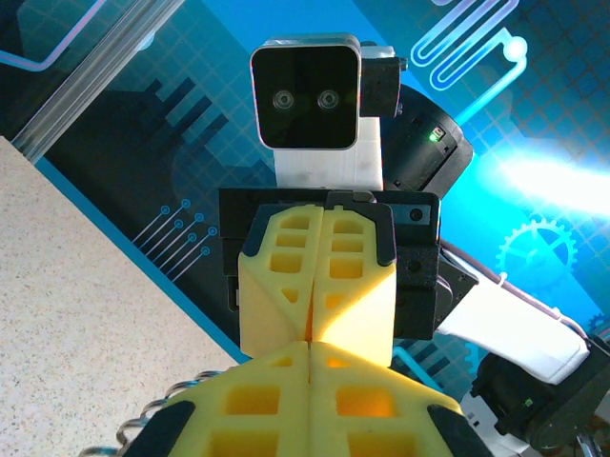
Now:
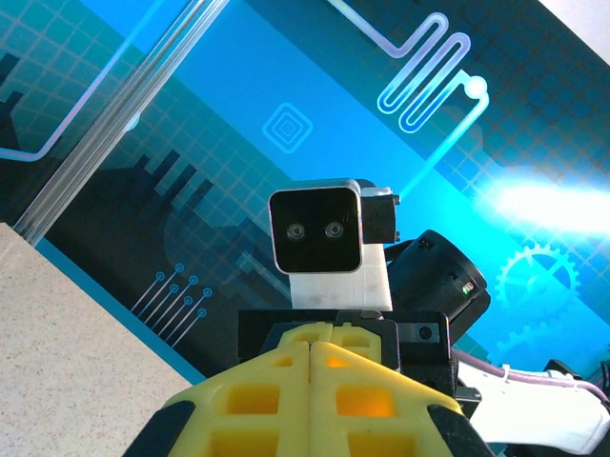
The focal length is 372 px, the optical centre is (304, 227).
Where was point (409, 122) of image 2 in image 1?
[440, 78]
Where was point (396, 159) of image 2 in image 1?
hidden
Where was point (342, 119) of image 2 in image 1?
hidden
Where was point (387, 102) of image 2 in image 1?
[421, 53]
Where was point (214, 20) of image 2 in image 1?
out of view
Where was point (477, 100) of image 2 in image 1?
[515, 63]
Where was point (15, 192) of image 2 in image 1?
[16, 104]
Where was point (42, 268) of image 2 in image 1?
[44, 189]
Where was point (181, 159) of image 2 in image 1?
[196, 89]
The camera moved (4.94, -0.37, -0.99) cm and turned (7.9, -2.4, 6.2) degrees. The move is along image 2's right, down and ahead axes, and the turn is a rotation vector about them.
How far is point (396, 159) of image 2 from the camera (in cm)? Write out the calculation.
Same point in image 1: hidden, so can't triangulate
Depth ≈ 69.0 cm
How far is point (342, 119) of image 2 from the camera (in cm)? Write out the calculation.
Same point in image 1: hidden, so can't triangulate
Depth ≈ 68.9 cm
